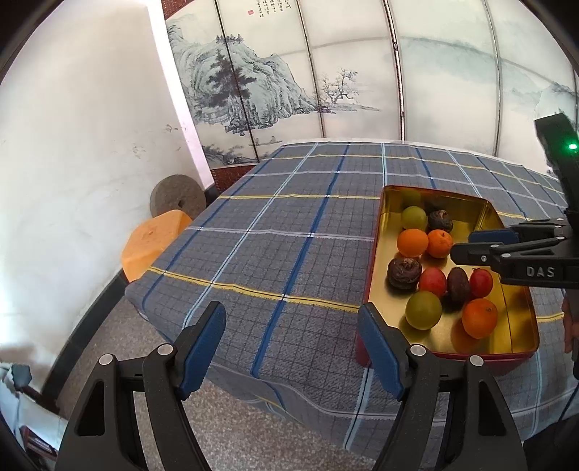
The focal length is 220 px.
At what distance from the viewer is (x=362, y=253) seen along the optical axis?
0.27 m

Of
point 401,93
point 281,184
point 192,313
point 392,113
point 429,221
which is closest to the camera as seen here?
point 192,313

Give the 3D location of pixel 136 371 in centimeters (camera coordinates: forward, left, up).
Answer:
(6.0, 5.9, -4.8)

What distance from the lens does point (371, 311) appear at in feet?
0.33

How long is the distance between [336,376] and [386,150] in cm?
57.5

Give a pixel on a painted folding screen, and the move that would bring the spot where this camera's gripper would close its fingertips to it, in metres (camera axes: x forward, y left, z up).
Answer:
(326,73), offset (0.765, -0.188, 0.931)

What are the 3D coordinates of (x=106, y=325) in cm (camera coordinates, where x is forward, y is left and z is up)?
(101.3, 120.2, -52.5)

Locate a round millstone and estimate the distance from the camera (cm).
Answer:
(177, 198), 145.8 cm

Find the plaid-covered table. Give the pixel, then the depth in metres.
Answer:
(290, 236), 0.325 metres

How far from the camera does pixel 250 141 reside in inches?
55.14

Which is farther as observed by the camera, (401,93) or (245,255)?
(401,93)

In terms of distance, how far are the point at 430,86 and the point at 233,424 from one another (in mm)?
1545

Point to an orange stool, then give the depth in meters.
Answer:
[152, 243], 0.709 meters

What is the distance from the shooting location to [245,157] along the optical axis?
59.22 inches

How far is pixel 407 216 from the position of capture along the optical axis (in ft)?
0.88

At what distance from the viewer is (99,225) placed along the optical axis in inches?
39.69

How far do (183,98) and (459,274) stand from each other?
1.85 meters

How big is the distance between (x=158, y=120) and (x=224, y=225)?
148.9 cm

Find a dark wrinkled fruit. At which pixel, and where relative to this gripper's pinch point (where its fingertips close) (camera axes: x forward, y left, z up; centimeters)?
(459, 284), offset (4.3, -16.9, -0.5)

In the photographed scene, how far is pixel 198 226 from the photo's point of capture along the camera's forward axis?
0.40 metres

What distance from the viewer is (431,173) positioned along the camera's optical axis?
1.321 feet

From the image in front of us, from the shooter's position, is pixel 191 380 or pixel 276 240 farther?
pixel 276 240
